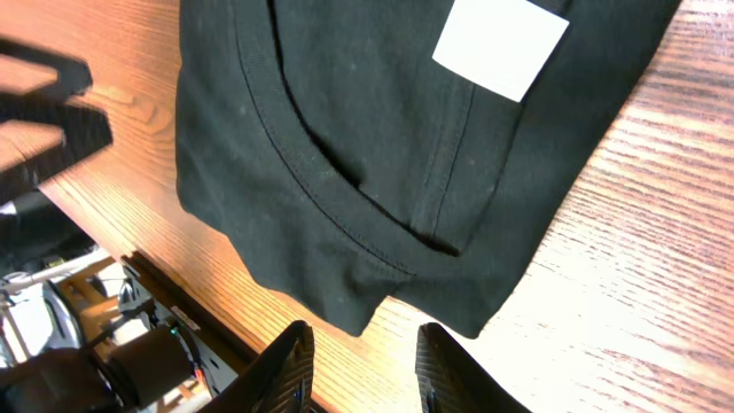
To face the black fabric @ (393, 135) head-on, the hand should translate 1.4 centimeters to the right and 2.8 centimeters up.
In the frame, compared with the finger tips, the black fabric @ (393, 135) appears higher.
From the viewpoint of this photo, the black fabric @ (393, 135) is 17.6 centimeters away.
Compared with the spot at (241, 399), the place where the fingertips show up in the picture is higher.
